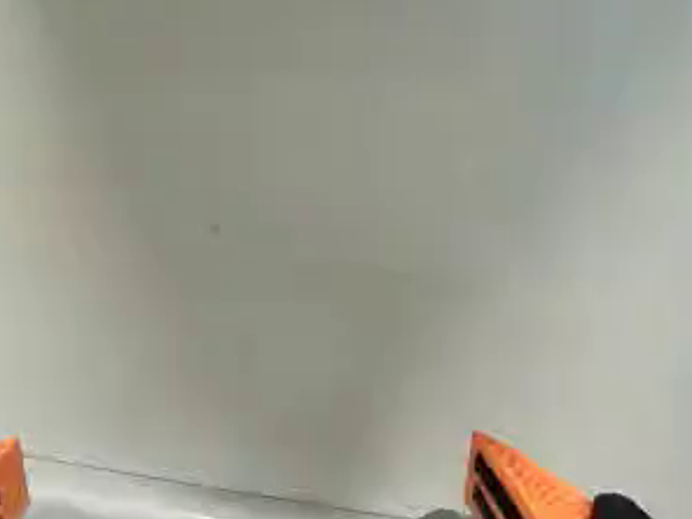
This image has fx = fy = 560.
Query: What distance is the point at (417,419) from the camera at? Answer in millimetres. A rough figure will do. Don't use digits.
Result: Three hundred thirty millimetres
Query: How far away does the point at (188,265) sit from the point where this was shot? Answer in millimetres. A rough figure will do. Don't use digits.
Result: Two hundred eighty-four millimetres
Query: Any idea how far the point at (50,436) is from the point at (417,419)? Answer in millimetres. A rough figure will do. Don't use digits.
Result: Two hundred fifty-two millimetres
Query: Length of the straight line joining the point at (178,389) and the point at (227,438)? Answer in millimetres. A rough figure will do. Don't use digits.
Result: Forty-nine millimetres
Query: The point at (351,160) and the point at (188,265): distance? Answer in millimetres. A rough figure will do. Don't use digits.
Result: Ninety-nine millimetres
